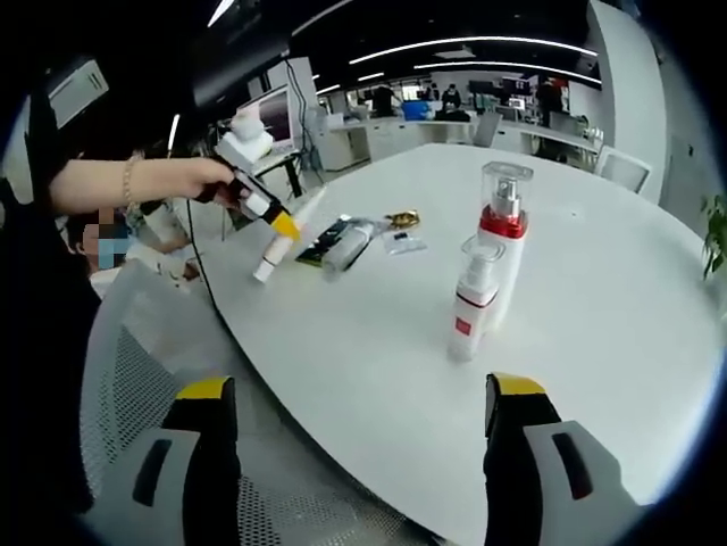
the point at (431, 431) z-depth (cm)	16
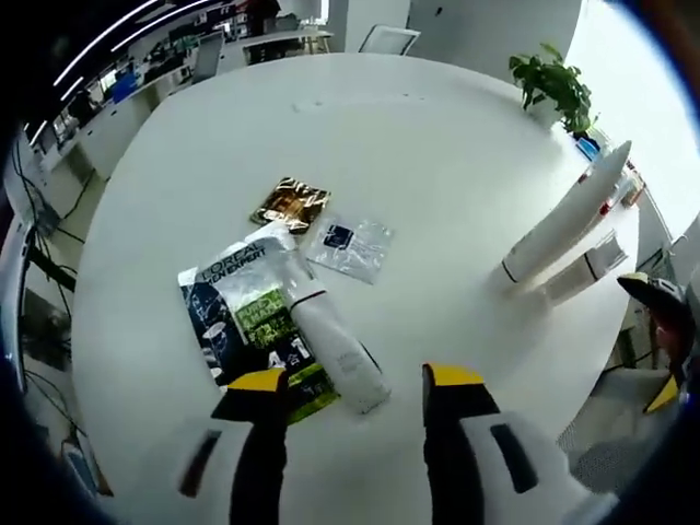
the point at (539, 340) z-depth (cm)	17
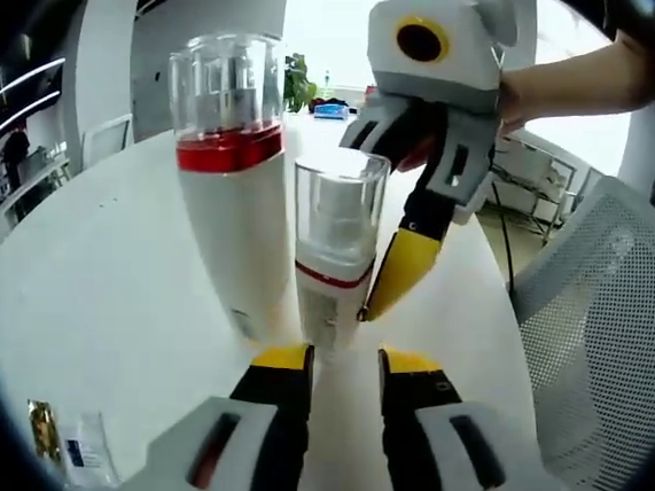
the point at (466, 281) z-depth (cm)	20
